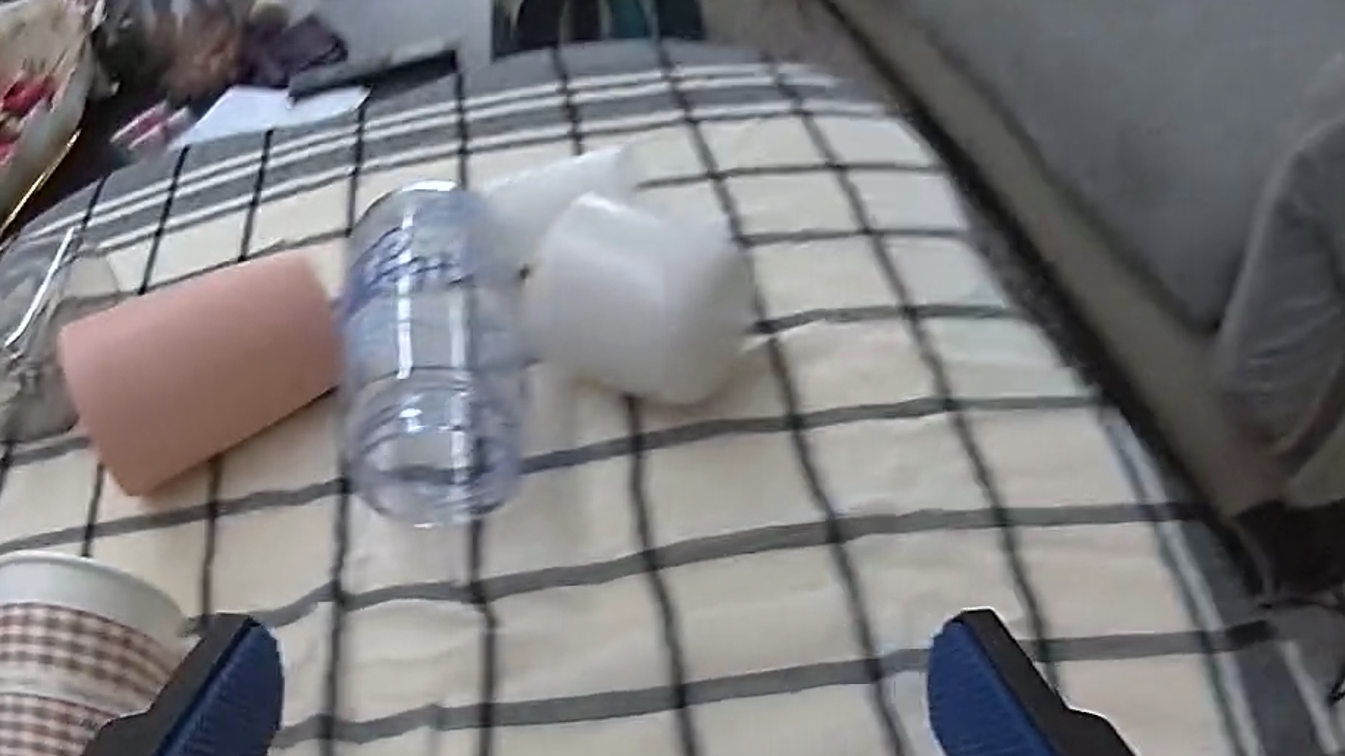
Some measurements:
[request] From the viewpoint of someone looking back toward the camera, is the white cup near (635,300) left of the paper cup near (80,643)?
[reply] yes
[request] If the paper cup near (80,643) and the white cup near (635,300) were accidentally swapped, on which side of the white cup near (635,300) would the paper cup near (80,643) then be, left or right?
[reply] right
[request] If a scanner read this picture from top to bottom, which of the paper cup near (80,643) or the white cup near (635,300) would get scanned first?
[reply] the white cup
[request] If the image is revealed gradually from the bottom up, which of the white cup near (635,300) or the paper cup near (80,643) appears last?
[reply] the white cup
